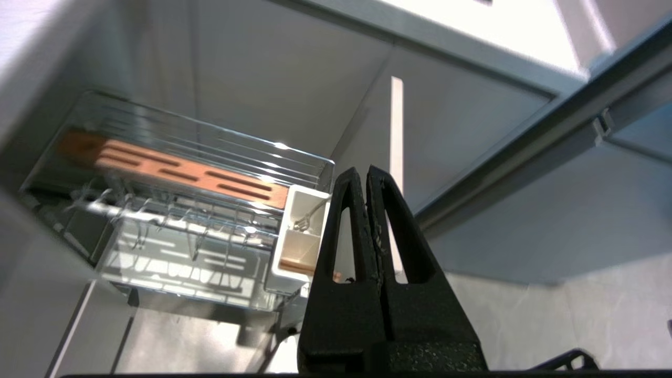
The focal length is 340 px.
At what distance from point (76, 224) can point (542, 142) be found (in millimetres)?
855

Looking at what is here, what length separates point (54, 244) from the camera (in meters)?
0.443

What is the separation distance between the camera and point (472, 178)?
856 mm

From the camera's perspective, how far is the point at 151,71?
0.644 metres

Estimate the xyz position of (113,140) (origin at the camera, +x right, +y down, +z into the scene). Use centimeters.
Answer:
(-37.2, -8.8, 57.9)

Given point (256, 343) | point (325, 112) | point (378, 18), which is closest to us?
point (378, 18)

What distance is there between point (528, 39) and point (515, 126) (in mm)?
179

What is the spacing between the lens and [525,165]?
0.715m

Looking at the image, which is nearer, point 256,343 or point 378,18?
point 378,18

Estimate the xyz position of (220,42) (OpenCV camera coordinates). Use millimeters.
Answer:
(-193, -256, 587)

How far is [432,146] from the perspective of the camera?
786 mm

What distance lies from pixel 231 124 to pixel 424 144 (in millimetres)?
438

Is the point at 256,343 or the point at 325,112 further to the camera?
the point at 256,343

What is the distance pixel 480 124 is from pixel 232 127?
0.539m

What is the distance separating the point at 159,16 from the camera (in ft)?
1.798

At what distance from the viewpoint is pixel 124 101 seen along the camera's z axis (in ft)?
2.013

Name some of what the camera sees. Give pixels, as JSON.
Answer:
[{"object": "pulled-out dish rack", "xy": [179, 210]}]

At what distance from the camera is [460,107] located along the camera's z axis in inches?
26.62
